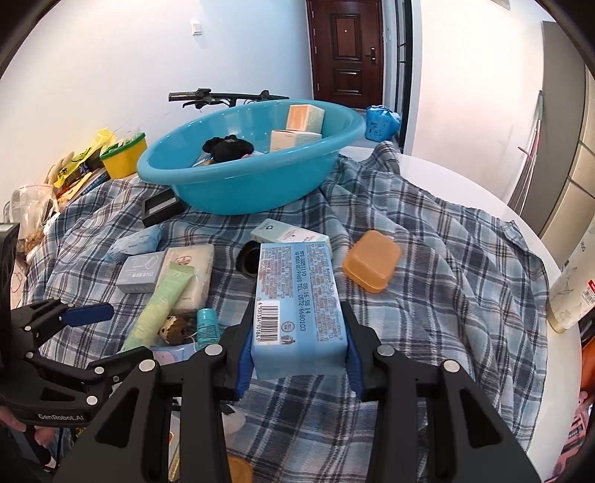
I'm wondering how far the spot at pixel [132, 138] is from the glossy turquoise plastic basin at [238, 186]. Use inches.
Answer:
approximately 18.5in
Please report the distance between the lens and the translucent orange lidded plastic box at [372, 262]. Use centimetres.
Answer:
approximately 17.6cm
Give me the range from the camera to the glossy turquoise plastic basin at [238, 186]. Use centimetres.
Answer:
approximately 22.7cm
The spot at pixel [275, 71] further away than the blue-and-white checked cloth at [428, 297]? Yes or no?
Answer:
yes
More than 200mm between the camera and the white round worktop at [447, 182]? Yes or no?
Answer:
yes
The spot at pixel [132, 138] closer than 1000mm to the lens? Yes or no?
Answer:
yes
